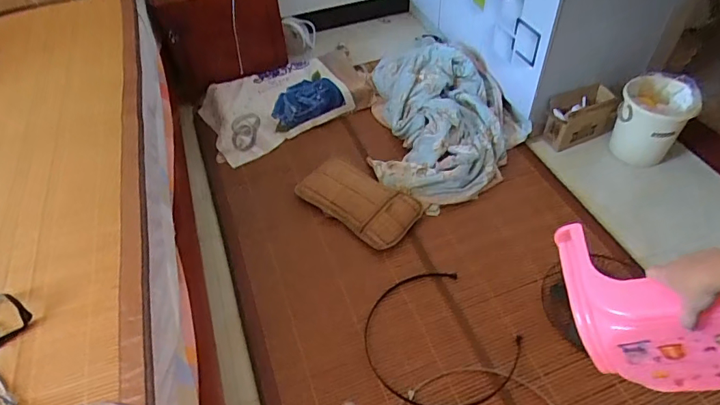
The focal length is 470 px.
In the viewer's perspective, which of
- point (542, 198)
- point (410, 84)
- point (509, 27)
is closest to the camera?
point (509, 27)

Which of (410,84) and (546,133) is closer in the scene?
(546,133)

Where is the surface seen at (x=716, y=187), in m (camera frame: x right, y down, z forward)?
(1.183, -0.049, 1.573)

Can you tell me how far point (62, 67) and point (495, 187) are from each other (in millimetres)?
1456

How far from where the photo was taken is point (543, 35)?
4.687 ft

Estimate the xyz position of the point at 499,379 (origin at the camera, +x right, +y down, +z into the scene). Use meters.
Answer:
(0.363, 0.459, 1.233)

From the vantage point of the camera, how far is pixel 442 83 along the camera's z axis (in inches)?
68.69

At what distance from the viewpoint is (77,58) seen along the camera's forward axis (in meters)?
1.522

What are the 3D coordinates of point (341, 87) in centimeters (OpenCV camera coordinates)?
(-7.7, -48.7, 200.4)

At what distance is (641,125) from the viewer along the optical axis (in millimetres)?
1498

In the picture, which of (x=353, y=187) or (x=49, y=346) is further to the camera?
(x=353, y=187)

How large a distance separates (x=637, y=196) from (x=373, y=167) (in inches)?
36.52

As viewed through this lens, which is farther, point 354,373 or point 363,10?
point 363,10

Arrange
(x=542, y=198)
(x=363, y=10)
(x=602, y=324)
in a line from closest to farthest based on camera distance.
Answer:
(x=602, y=324) < (x=542, y=198) < (x=363, y=10)

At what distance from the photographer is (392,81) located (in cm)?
192.3

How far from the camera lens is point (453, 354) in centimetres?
128.6

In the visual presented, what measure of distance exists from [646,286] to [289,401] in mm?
952

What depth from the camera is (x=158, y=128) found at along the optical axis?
149.7 centimetres

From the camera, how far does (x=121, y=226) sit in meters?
0.983

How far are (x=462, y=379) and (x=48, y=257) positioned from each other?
1004 millimetres

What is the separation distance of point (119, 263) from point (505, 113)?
137.8cm

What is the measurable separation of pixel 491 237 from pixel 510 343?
363 millimetres

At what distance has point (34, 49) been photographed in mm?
1546
